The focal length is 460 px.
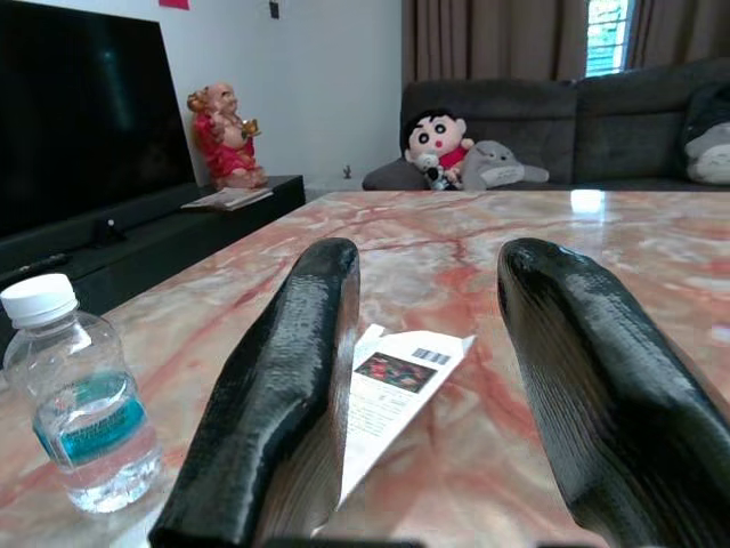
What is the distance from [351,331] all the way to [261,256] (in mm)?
586

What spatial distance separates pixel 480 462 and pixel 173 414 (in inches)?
8.61

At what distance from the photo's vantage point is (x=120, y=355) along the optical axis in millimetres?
260

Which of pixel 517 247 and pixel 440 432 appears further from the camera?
pixel 440 432

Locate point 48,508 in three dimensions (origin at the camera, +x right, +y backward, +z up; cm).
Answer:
(-18.5, -27.3, -14.3)

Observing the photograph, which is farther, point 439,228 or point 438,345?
point 439,228

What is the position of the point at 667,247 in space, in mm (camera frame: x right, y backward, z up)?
(361, -549, 21)

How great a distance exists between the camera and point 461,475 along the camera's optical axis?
0.870 ft

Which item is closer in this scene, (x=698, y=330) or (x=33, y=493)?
(x=33, y=493)

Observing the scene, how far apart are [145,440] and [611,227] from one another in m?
0.607

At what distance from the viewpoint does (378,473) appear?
0.273 m

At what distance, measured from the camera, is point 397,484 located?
26.4cm

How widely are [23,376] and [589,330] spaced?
26.4cm

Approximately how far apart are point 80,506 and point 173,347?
18.5 centimetres

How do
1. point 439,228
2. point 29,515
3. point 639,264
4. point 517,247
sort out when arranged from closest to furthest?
point 517,247, point 29,515, point 639,264, point 439,228

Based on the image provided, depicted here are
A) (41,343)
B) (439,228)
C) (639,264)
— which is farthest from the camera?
(439,228)

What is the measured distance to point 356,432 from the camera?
0.851 feet

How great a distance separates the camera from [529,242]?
0.293 ft

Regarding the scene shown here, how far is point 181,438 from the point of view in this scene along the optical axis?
0.314m

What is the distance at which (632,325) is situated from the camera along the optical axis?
0.062m

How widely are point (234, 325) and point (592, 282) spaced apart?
43.1 cm

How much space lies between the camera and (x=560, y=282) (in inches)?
2.82

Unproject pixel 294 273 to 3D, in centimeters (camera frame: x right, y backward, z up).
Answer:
(-1.2, -7.9, -0.1)
